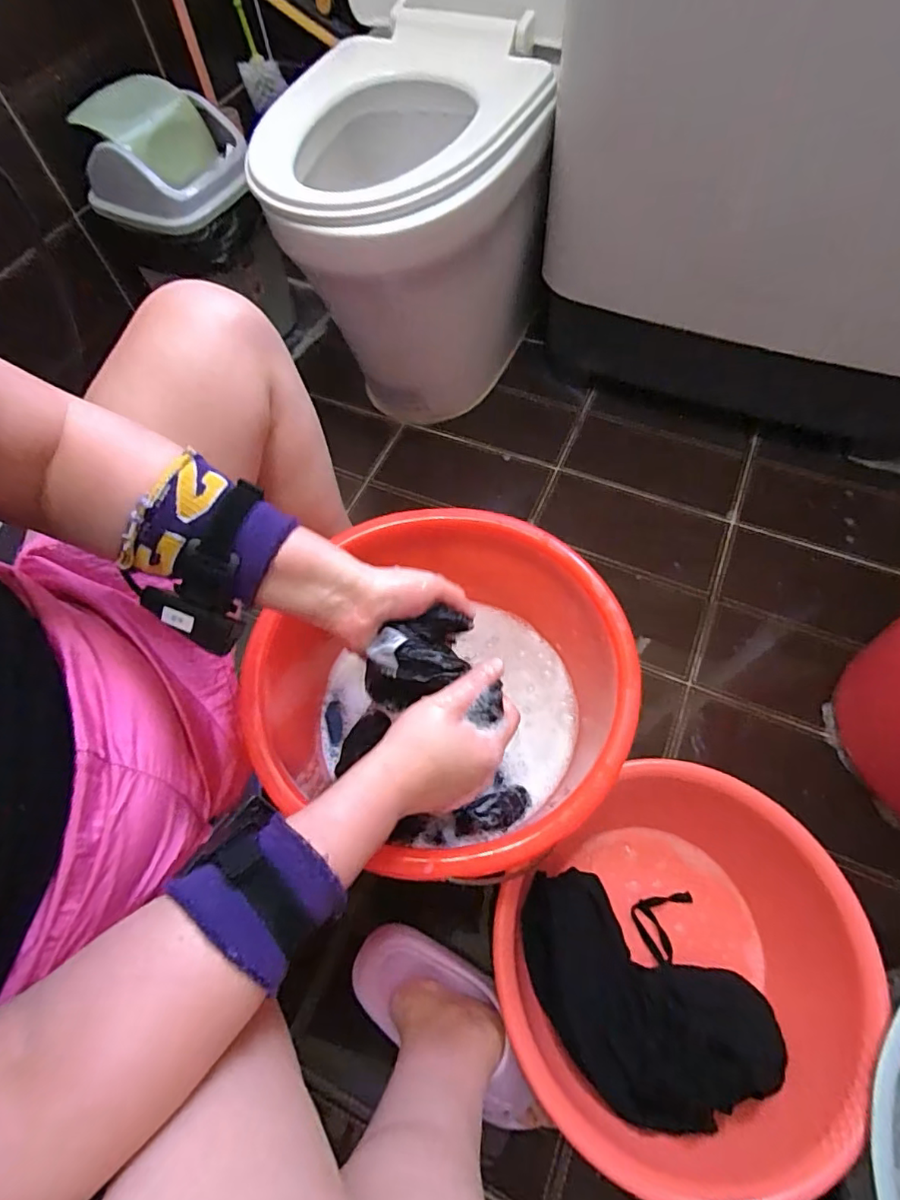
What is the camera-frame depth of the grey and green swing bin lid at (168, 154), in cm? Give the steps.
Opposite edges: (88, 158), (245, 156)
Actual size across the line of sight ≈ 25.5 cm
Apparent size = √((245 - 88)² + (158 - 156)²) = 157 px
Focal length ≈ 550 px
Depth = focal length × actual size / apparent size = 550 × 25.5 / 157 = 89.3 cm
